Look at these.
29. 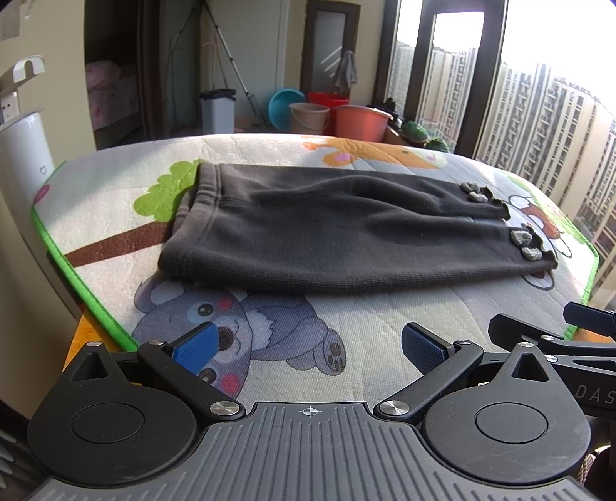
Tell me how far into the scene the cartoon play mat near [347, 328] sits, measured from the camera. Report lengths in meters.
Estimated at 0.20 metres.
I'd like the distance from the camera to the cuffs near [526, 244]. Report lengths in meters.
It's 0.30 metres away.
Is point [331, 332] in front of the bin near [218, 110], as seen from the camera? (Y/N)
Y
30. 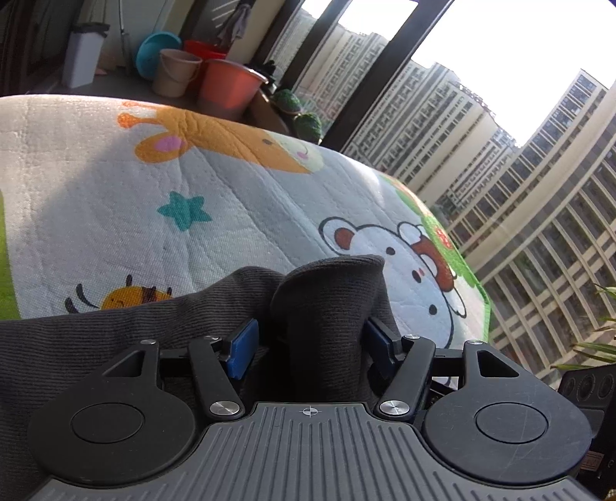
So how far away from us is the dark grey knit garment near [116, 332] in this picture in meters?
Looks like 0.11 metres.
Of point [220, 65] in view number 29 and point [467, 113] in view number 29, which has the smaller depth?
The nearer one is point [467, 113] in view number 29.
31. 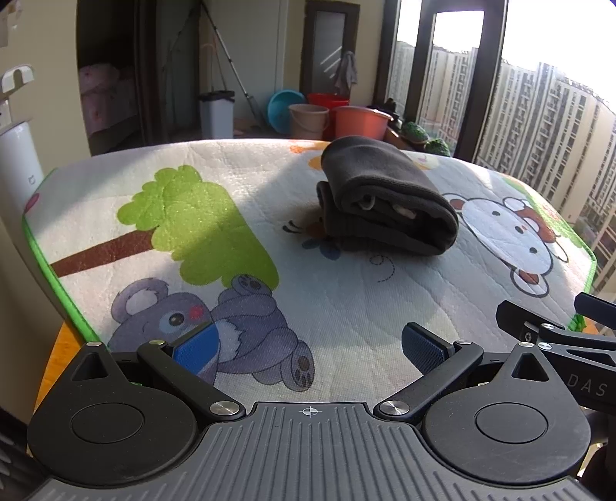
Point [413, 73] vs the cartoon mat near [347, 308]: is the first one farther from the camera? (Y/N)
Y
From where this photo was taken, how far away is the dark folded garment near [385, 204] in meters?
I'd say 0.26 metres.
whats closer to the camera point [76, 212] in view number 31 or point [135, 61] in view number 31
That's point [76, 212] in view number 31.
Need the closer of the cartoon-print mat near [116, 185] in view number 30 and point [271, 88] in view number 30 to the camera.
The cartoon-print mat near [116, 185] in view number 30, it seems.
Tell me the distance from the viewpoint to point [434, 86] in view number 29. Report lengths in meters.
1.41 metres, roughly.
